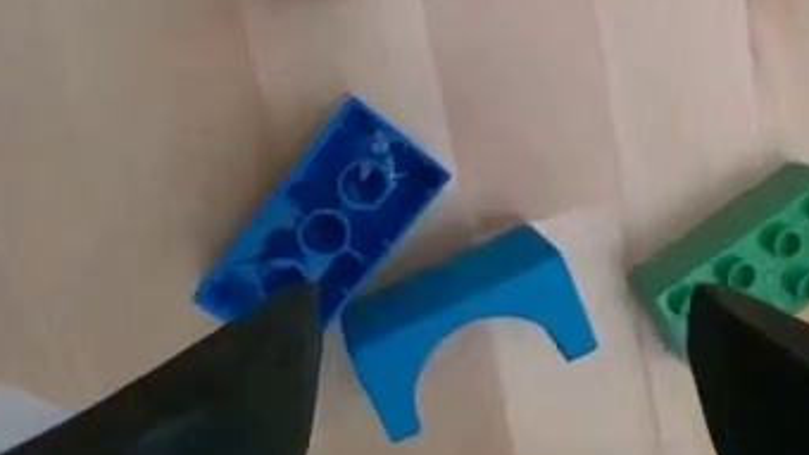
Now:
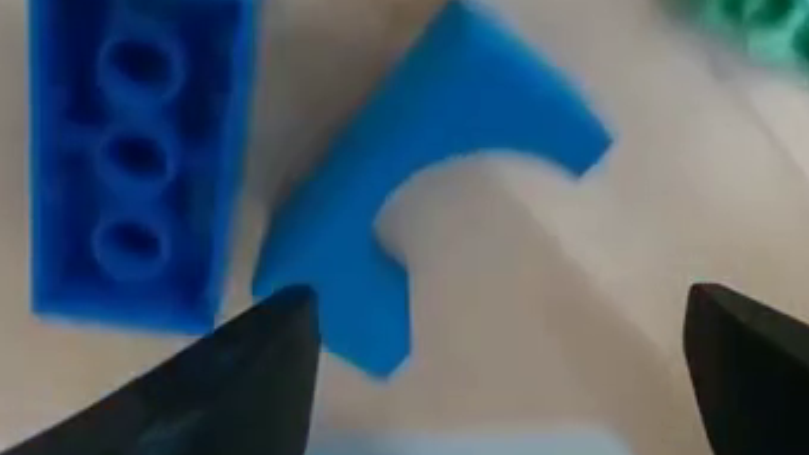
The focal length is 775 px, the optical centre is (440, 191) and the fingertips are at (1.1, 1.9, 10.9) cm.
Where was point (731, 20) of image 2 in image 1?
[671, 311]
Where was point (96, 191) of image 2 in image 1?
[286, 243]
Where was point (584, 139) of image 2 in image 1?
[582, 338]
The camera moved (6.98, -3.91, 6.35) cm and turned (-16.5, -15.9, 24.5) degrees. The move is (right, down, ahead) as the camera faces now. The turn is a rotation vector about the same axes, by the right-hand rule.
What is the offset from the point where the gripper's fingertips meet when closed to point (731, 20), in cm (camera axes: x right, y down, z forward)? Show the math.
In image 1: (671, 311)
Lens distortion: small
Corrected for the turn = (671, 311) rotated by (16.5, 15.9, -24.5) degrees = (919, -83)
Disparity in x = 919 − 731 = 188 px
Pixels from centre = 919 − 440 = 479 px
Depth = (focal length × move right − pixels from centre × move ahead) / disparity = (775 × 6.98 − 479 × 6.35) / 188 = (5409.5 − 3041.65) / 188 = 2367.85 / 188 = 12.6 cm
Right of the camera = (x − centre x) × depth / focal length = (731 − 440) × 12.6 / 775 = 4.7 cm
Down from the camera = (y − centre y) × depth / focal length = (20 − 191) × 12.6 / 775 = -2.8 cm
Offset = (right, down, depth) − fingertips = (4.7, -2.8, 12.6) − (1.1, 1.9, 10.9) = (3.6, -4.7, 1.7) cm
Between the fingers? no
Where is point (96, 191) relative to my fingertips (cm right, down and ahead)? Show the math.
In image 1: (286, 243)
Lens distortion: small
Corrected for the turn = (286, 243) rotated by (16.5, 15.9, -24.5) degrees = (485, 37)
Disparity in x = 485 − 96 = 389 px
Pixels from centre = 485 − 440 = 45 px
Depth = (focal length × move right − pixels from centre × move ahead) / disparity = (775 × 6.98 − 45 × 6.35) / 389 = (5409.5 − 285.75) / 389 = 5123.75 / 389 = 13.2 cm
Right of the camera = (x − centre x) × depth / focal length = (96 − 440) × 13.2 / 775 = -5.9 cm
Down from the camera = (y − centre y) × depth / focal length = (191 − 191) × 13.2 / 775 = 0.0 cm
Offset = (right, down, depth) − fingertips = (-5.9, 0.0, 13.2) − (1.1, 1.9, 10.9) = (-7.0, -1.9, 2.3) cm
Between the fingers? no
